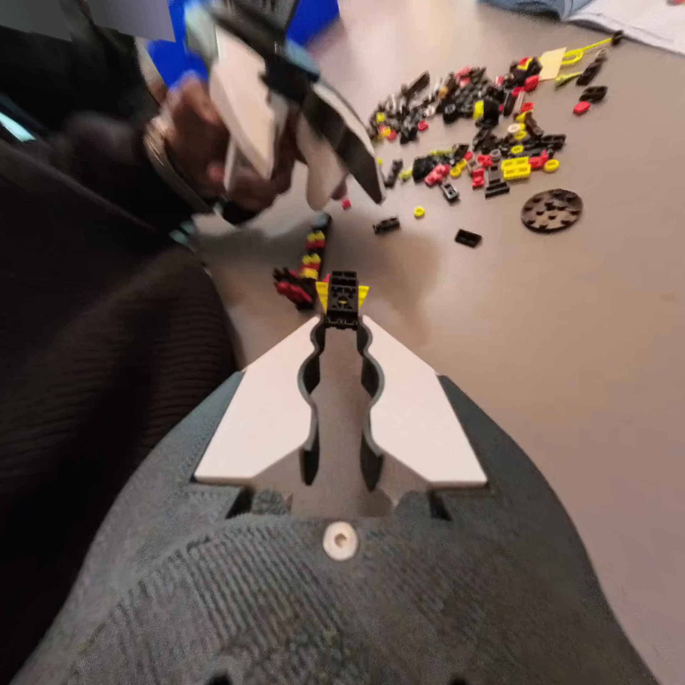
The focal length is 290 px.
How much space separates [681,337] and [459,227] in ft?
0.435

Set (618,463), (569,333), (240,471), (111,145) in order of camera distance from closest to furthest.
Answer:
(240,471) < (618,463) < (569,333) < (111,145)

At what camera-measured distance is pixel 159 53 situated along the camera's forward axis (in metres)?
0.403

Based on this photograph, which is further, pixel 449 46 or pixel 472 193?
pixel 449 46

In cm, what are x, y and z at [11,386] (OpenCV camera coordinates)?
(-16.7, 2.2, 14.5)

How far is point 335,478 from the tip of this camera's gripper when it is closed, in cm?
10.0

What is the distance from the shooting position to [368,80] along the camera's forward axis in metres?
0.336

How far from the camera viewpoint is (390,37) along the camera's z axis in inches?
13.85

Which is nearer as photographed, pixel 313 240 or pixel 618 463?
pixel 618 463

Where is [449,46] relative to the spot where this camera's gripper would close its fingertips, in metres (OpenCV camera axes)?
(0.111, -0.291, 0.144)

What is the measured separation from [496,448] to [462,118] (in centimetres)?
29.4

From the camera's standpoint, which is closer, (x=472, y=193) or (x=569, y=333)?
(x=569, y=333)

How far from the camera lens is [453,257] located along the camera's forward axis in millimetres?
202

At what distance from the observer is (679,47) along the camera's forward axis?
19.3 cm

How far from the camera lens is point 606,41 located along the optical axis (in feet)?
0.711

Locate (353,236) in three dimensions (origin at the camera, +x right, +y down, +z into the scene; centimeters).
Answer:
(0.9, -9.2, 24.9)

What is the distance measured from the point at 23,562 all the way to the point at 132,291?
6.14 inches

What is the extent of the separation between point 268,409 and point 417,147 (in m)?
0.278

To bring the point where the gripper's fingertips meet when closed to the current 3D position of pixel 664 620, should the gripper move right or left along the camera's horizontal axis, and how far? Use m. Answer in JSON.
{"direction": "right", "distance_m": 0.118}

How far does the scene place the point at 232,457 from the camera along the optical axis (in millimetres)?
68

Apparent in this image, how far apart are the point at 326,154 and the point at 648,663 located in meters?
0.282

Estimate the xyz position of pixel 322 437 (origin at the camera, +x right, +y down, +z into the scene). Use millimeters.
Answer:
(-13, 63, 190)

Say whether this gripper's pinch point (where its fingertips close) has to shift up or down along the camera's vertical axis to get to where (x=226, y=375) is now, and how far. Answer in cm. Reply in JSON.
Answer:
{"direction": "down", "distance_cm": 4.0}

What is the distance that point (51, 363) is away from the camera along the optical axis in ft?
0.524

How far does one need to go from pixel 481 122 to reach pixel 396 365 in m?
0.251

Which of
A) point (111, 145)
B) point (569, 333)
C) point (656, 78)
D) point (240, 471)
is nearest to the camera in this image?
point (240, 471)

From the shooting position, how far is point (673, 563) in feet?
0.361
